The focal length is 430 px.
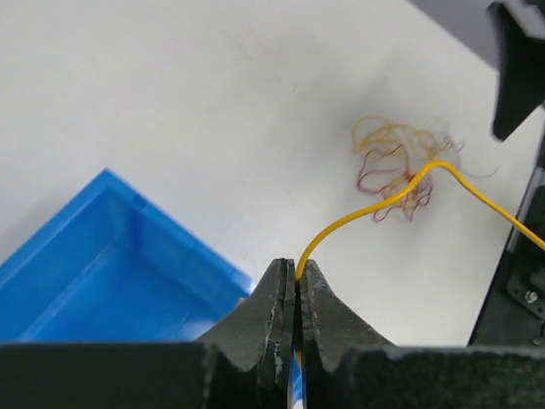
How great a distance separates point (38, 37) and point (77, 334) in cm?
32.4

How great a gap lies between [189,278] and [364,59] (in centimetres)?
40.0

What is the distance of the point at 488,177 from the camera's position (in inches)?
22.98

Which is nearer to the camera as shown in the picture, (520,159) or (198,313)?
(198,313)

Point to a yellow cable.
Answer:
(392, 201)

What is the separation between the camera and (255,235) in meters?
0.46

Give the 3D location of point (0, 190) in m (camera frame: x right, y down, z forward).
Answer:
(-0.253, -0.013, 0.416)

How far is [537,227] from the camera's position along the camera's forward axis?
21.96 inches

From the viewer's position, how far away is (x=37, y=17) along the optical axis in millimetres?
494

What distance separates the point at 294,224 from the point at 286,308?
1.253 feet

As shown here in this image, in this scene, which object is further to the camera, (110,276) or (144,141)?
(144,141)

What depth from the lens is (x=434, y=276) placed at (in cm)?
50.2

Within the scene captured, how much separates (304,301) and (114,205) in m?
0.28

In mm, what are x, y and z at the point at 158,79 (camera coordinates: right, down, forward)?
(-130, -143, 504)

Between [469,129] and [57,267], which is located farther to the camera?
[469,129]

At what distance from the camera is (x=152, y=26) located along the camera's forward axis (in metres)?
0.53

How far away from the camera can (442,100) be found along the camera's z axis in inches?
24.20

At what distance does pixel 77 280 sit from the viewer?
39.6cm
